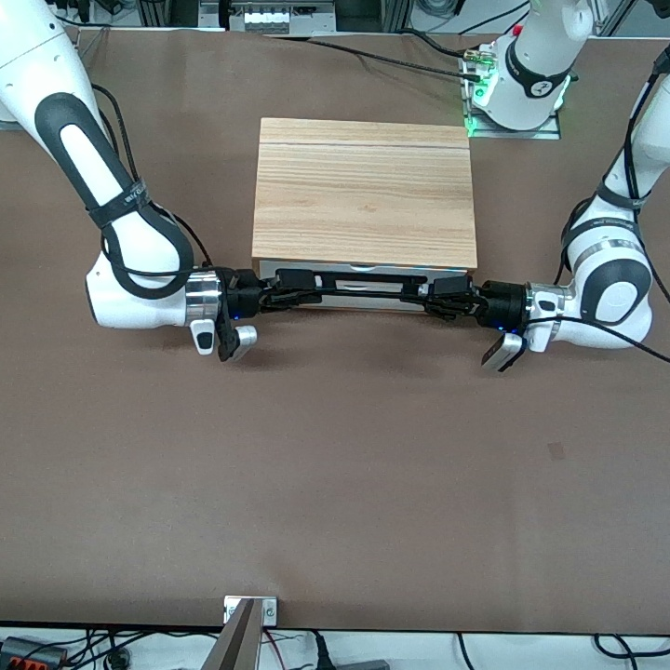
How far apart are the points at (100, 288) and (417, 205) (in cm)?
50.6
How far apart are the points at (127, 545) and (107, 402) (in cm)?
24.5
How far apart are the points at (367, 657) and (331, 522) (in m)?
0.208
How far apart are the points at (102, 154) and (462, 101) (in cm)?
90.2
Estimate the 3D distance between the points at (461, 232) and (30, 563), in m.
0.870
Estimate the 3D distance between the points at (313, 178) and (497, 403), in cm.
51.0
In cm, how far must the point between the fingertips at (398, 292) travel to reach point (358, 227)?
12.3
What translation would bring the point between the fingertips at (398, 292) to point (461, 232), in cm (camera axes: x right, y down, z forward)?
9.1, -9.2, -2.6
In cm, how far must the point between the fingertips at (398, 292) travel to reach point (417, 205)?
14.1
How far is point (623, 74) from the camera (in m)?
1.308
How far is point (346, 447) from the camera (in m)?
1.052
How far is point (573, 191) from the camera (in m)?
1.213
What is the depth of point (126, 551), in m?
0.998
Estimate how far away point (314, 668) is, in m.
0.947
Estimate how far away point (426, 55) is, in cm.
132.3
